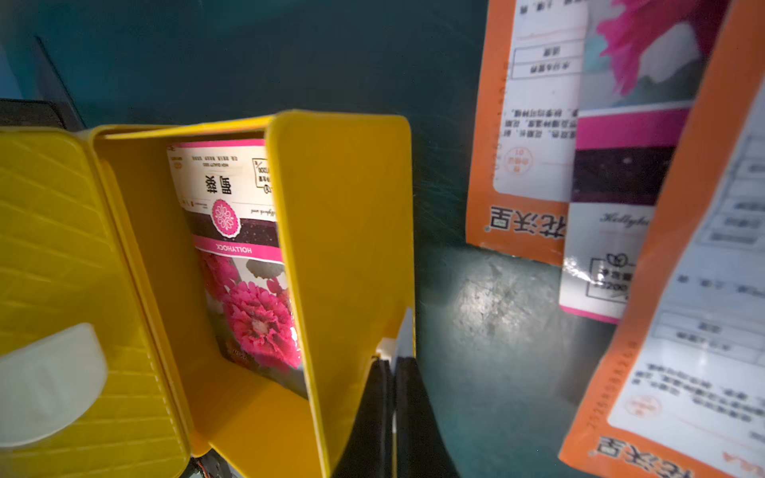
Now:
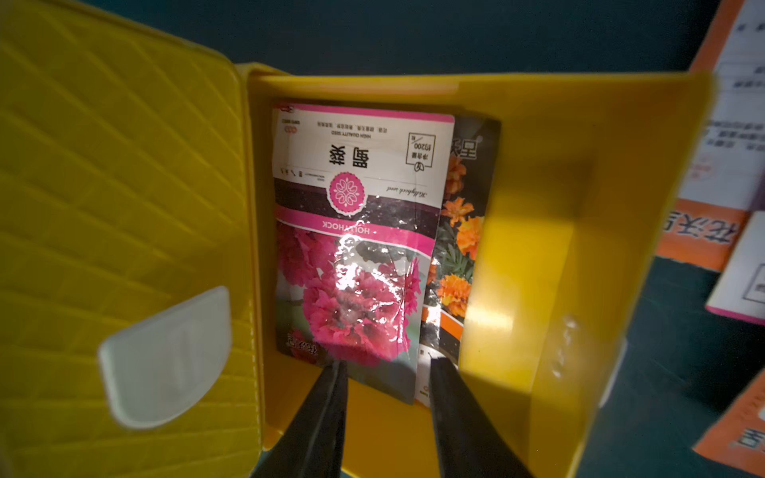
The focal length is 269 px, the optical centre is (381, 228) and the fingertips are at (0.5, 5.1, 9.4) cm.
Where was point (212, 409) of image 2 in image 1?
[109, 425]
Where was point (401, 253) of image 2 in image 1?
[279, 269]
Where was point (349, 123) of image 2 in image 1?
[212, 155]
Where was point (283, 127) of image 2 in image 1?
[173, 164]
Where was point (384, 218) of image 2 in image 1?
[257, 237]
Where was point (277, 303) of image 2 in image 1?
[211, 316]
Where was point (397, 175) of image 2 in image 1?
[254, 198]
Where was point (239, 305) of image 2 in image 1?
[126, 334]
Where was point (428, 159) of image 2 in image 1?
[270, 181]
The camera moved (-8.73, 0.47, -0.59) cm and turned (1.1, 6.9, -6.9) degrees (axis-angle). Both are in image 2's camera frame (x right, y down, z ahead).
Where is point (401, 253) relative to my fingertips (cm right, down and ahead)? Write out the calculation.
Match in image 1: (279, 269)
Lens distortion: small
Without the rotation = (279, 269) rotated by (-1.1, -6.9, 6.9) degrees = (235, 261)
Shift in x = 235 - 401 = -166 px
Pixels from centre = 235 - 381 = -146 px
Depth = (focal length * move right - pixels from centre * move ahead) / shift = (269 * (-8.73) - (-146) * (-0.59)) / (-166) = (-2348.37 - 86.14) / (-166) = -2434.51 / (-166) = 14.7 cm
Right of the camera = (x - centre x) * depth / focal length = (401 - 381) * 14.7 / 269 = 1.1 cm
Down from the camera = (y - centre y) * depth / focal length = (253 - 228) * 14.7 / 269 = 1.4 cm
From the fingertips = (right, down, depth) - fingertips = (1.1, 1.4, 14.7) - (0.5, 5.1, 9.4) = (0.6, -3.7, 5.3) cm
Between the fingers? no
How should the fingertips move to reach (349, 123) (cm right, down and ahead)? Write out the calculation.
Match in image 1: (212, 155)
Lens distortion: small
Without the rotation = (212, 155) rotated by (-1.1, -6.9, 6.9) degrees = (175, 131)
Shift in x = 175 - 349 = -174 px
Pixels from centre = 175 - 381 = -206 px
Depth = (focal length * move right - pixels from centre * move ahead) / shift = (269 * (-8.73) - (-206) * (-0.59)) / (-174) = (-2348.37 - 121.54) / (-174) = -2469.91 / (-174) = 14.2 cm
Right of the camera ~ -1.7 cm
Down from the camera ~ -5.2 cm
From the fingertips = (right, down, depth) - fingertips = (-1.7, -5.2, 14.2) - (0.5, 5.1, 9.4) = (-2.2, -10.3, 4.8) cm
Between the fingers? no
